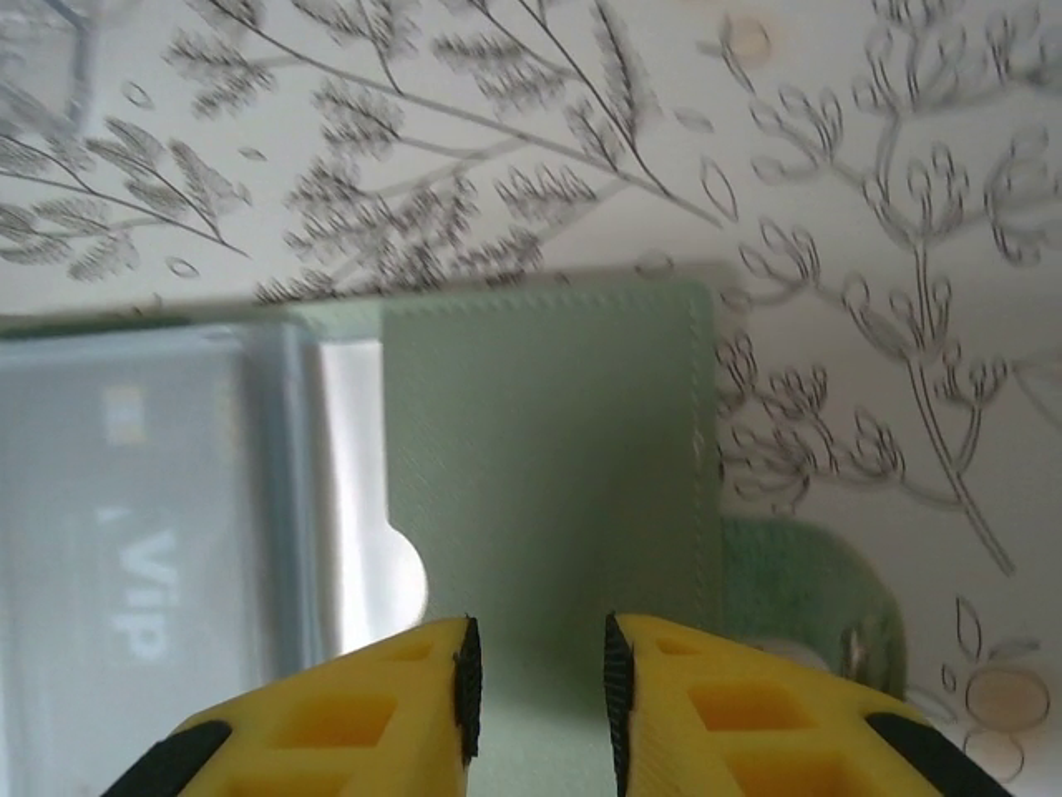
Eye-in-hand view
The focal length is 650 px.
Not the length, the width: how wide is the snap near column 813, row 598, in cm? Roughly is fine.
around 2 cm
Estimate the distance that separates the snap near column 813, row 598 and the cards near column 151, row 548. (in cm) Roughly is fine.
around 12 cm
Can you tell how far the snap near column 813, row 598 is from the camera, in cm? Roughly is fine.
around 11 cm
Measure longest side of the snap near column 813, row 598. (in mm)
around 32 mm
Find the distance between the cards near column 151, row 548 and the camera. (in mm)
around 125 mm
